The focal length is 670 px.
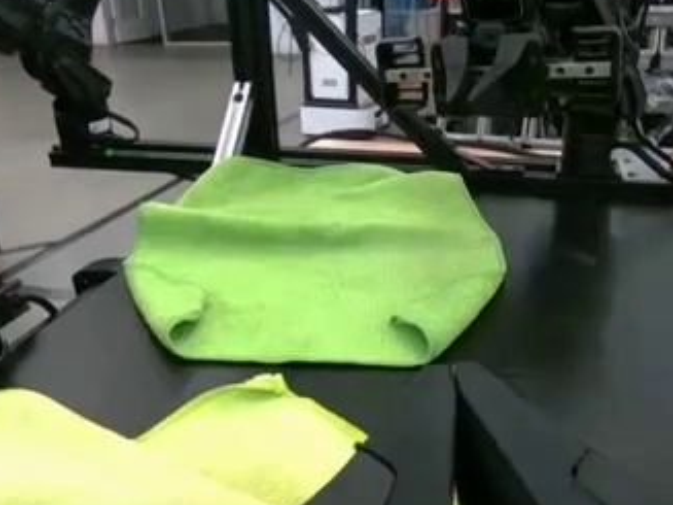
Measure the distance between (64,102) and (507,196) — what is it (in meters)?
0.507

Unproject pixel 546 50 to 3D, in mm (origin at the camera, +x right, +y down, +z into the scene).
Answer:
(158, -151, 493)

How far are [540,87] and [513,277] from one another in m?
0.142

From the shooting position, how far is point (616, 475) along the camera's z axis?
6.5cm

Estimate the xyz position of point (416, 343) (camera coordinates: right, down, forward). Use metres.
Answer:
(0.050, 0.056, 0.409)

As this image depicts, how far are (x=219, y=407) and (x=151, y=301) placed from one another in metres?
0.119

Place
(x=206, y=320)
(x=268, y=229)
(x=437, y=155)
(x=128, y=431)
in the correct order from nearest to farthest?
(x=128, y=431) < (x=206, y=320) < (x=268, y=229) < (x=437, y=155)

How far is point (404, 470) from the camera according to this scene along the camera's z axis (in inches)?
2.65

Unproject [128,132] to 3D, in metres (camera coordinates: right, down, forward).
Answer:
(-0.252, -0.145, 0.836)

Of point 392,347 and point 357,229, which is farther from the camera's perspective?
point 357,229

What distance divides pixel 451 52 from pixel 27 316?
36.5 centimetres

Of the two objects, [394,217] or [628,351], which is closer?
[628,351]

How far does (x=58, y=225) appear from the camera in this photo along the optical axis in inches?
117.44

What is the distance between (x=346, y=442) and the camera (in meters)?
0.331

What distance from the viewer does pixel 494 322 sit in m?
0.441

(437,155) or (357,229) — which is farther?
(437,155)

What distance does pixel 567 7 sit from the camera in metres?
0.543

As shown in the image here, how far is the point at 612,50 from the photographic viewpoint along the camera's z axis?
47.8 centimetres

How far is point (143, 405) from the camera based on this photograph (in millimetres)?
374

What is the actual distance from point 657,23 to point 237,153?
1586 mm

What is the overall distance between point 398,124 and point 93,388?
0.412 m

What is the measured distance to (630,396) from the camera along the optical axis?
14.07 inches

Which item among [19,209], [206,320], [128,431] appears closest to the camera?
[128,431]
